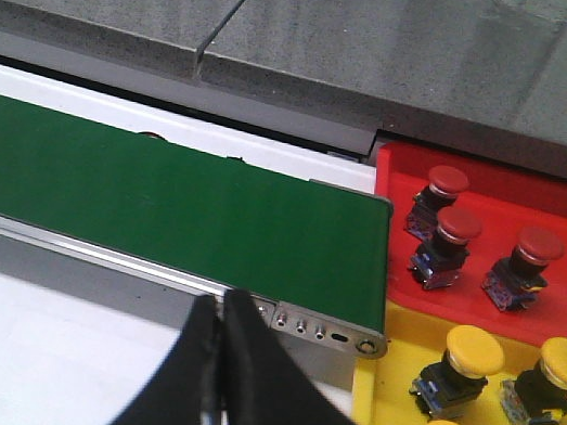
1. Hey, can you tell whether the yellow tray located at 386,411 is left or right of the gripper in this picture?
right
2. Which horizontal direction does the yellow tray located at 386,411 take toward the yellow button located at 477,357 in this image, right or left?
right
